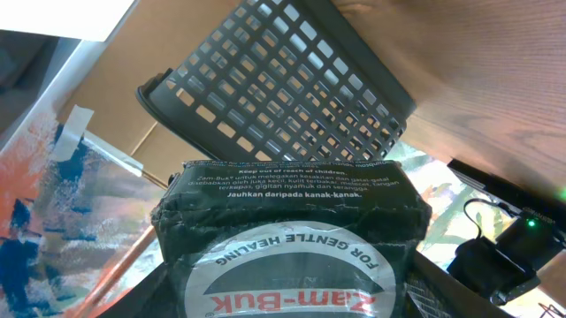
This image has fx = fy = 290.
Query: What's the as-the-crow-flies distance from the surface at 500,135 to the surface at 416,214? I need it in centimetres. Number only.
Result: 38.4
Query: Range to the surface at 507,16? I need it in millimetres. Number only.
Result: 199
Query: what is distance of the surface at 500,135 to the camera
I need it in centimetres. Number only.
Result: 35.6
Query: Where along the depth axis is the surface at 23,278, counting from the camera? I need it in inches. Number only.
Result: 38.1
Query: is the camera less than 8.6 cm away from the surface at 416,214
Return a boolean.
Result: true
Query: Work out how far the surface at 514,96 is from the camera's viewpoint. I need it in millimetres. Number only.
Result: 268
